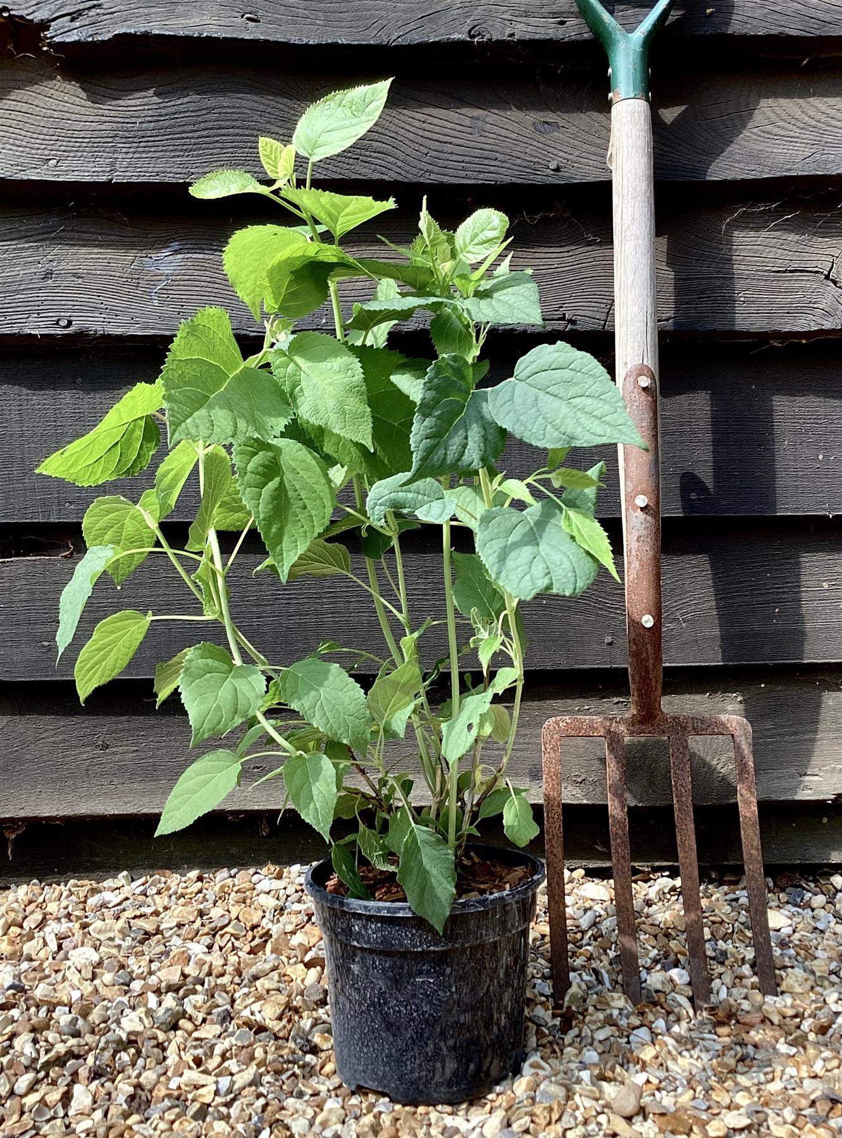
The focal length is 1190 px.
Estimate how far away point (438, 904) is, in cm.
94.8
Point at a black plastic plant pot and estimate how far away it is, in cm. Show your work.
Pixel: (427, 989)
Opposite edges: (368, 1087), (512, 850)
Size in the image = √((512 - 368)² + (1087 - 850)²) = 277 px
Real size ≈ 23.3 cm
Depth = focal length × real size / size in the image = 1190 × 23.3 / 277 = 100.1 cm
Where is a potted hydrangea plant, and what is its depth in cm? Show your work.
Pixel: (353, 518)
Opposite edges: (312, 108), (422, 1098)
Size in the image = √((422 - 312)² + (1098 - 108)²) = 996 px
Real size ≈ 81.6 cm
Depth = focal length × real size / size in the image = 1190 × 81.6 / 996 = 97.5 cm
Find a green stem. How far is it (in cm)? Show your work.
Pixel: (453, 674)
Opposite edges: (446, 521), (453, 849)
Size in the image = √((453 - 446)² + (849 - 521)²) = 328 px
Real size ≈ 28.2 cm
Depth = focal length × real size / size in the image = 1190 × 28.2 / 328 = 102.3 cm
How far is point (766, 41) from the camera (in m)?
1.30
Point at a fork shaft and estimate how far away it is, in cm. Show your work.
Pixel: (638, 395)
Opposite edges: (629, 99), (652, 722)
Size in the image = √((652 - 629)² + (722 - 99)²) = 623 px
Real size ≈ 64.0 cm
Depth = focal length × real size / size in the image = 1190 × 64.0 / 623 = 122.2 cm
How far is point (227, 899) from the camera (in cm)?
134.1
